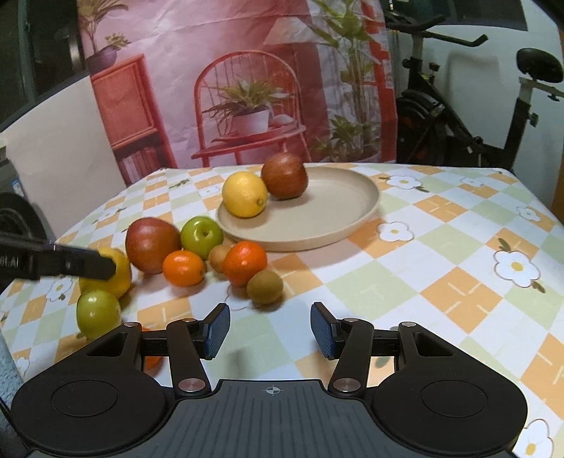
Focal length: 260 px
farther item, the beige plate @ (338,218) vs the orange tangerine @ (183,268)	the beige plate
nearer item, the large red apple @ (152,245) vs the dark red apple @ (284,175)	the large red apple
depth at the yellow lemon @ (244,194)	30 cm
